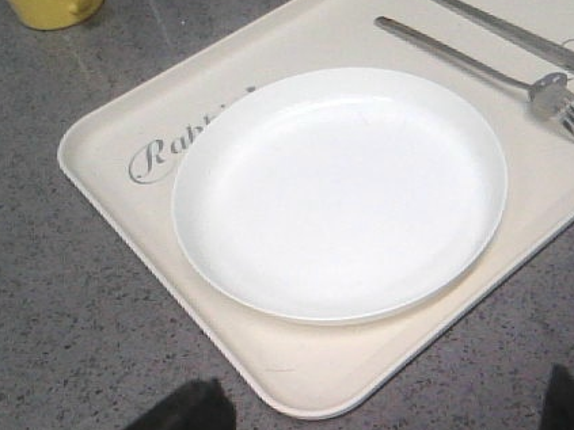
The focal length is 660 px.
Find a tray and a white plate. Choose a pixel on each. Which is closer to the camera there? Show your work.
Tray: at (312, 372), depth ~ 32.0 cm
White plate: at (343, 191), depth ~ 38.1 cm
Compare the depths: 32.0 < 38.1
Closer: tray
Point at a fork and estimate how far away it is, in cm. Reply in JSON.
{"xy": [551, 98], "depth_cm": 40.4}
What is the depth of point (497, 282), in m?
0.34
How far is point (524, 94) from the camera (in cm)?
42.3
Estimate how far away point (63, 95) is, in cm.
45.5
